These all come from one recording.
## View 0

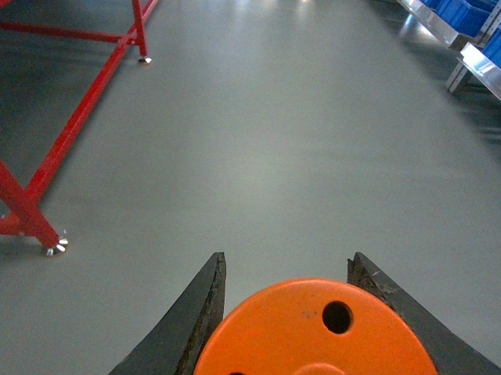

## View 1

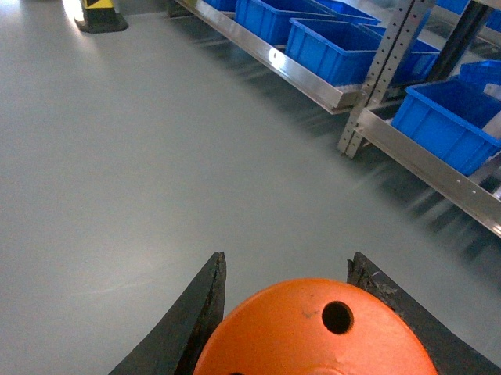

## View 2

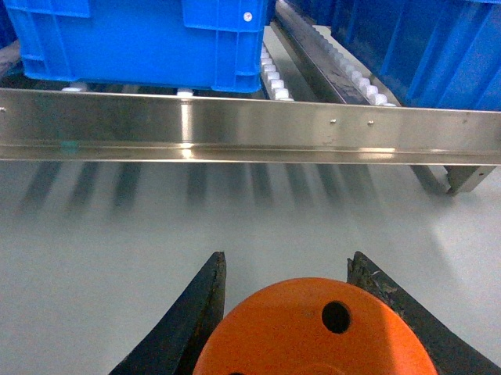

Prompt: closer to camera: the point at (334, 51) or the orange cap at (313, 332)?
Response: orange cap at (313, 332)

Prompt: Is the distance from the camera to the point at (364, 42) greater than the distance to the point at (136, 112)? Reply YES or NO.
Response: YES

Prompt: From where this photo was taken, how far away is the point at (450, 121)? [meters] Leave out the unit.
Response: 0.480

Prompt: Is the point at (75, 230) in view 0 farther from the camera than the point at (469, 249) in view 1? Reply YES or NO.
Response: NO

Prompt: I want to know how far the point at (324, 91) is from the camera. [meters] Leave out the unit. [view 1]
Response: 1.402

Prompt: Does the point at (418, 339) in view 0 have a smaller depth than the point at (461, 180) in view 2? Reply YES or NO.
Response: YES

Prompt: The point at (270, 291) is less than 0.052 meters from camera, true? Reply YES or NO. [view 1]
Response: NO

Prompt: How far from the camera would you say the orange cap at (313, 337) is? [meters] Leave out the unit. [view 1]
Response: 0.061

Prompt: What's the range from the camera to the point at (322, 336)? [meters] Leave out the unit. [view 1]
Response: 0.061

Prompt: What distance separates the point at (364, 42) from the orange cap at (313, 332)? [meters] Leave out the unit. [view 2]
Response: 0.729

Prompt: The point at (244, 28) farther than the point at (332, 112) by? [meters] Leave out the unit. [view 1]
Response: 0.294

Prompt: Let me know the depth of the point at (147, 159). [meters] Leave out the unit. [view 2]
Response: 0.427

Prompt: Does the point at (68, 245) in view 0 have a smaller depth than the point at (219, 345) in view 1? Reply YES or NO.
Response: NO

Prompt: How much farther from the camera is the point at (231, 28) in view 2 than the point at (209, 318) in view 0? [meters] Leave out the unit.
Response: 0.330

